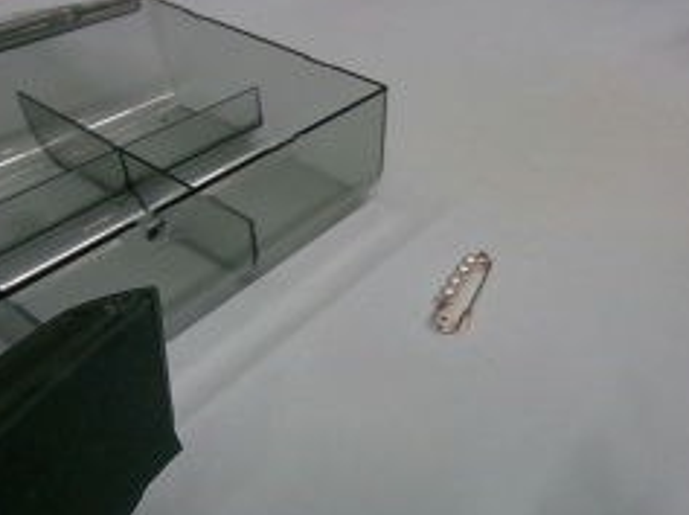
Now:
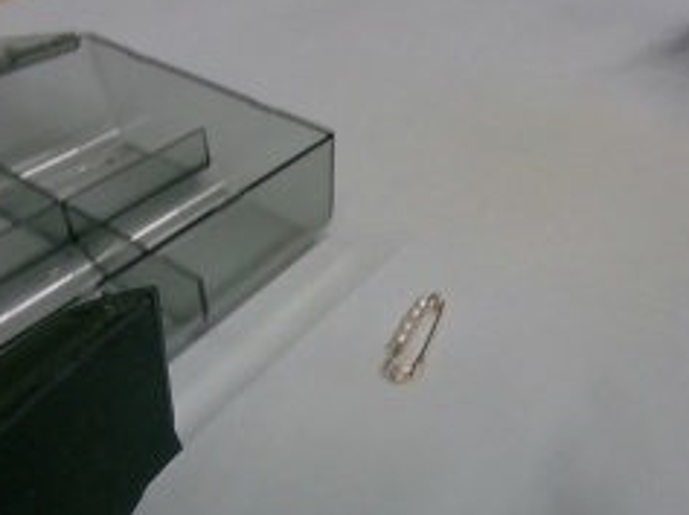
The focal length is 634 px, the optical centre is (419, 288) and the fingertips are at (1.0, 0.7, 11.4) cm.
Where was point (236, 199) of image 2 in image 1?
[288, 144]
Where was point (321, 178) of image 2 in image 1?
[373, 130]
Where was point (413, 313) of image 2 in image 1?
[461, 269]
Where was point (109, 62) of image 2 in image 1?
[168, 22]
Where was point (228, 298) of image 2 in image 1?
[277, 247]
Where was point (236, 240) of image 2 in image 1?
[286, 191]
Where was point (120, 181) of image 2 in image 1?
[175, 133]
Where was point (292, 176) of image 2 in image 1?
[344, 124]
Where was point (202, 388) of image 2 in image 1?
[247, 333]
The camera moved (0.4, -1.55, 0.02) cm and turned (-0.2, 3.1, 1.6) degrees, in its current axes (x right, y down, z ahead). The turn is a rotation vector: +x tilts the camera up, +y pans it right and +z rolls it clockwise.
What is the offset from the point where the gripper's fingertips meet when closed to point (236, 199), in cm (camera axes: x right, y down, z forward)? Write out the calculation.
Match in image 1: (288, 144)
Lens distortion: small
Without the rotation = (288, 144) rotated by (0.2, -3.1, -1.6) degrees = (248, 144)
Disparity in y = 144 − 199 = -55 px
Pixels from centre = 144 − 288 = -144 px
Depth = (focal length × move down − pixels from centre × move ahead) / disparity = (634 × (-1.55) − (-144) × 0.02) / (-55) = (-982.7 − (-2.88)) / (-55) = -979.82 / (-55) = 17.8 cm
Right of the camera = (x − centre x) × depth / focal length = (236 − 419) × 17.8 / 634 = -5.1 cm
Down from the camera = (y − centre y) × depth / focal length = (199 − 288) × 17.8 / 634 = -2.5 cm
From the fingertips = (right, down, depth) − fingertips = (-5.1, -2.5, 17.8) − (1.0, 0.7, 11.4) = (-6.1, -3.2, 6.4) cm
Between the fingers? no
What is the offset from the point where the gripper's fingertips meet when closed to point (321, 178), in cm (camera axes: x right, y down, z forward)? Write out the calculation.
Match in image 1: (373, 130)
Lens distortion: small
Without the rotation = (373, 130) rotated by (0.2, -3.1, -1.6) degrees = (334, 129)
Disparity in y = 129 − 178 = -49 px
Pixels from centre = 129 − 288 = -159 px
Depth = (focal length × move down − pixels from centre × move ahead) / disparity = (634 × (-1.55) − (-159) × 0.02) / (-49) = (-982.7 − (-3.18)) / (-49) = -979.52 / (-49) = 20.0 cm
Right of the camera = (x − centre x) × depth / focal length = (321 − 419) × 20.0 / 634 = -3.1 cm
Down from the camera = (y − centre y) × depth / focal length = (178 − 288) × 20.0 / 634 = -3.5 cm
From the fingertips = (right, down, depth) − fingertips = (-3.1, -3.5, 20.0) − (1.0, 0.7, 11.4) = (-4.1, -4.2, 8.6) cm
Between the fingers? no
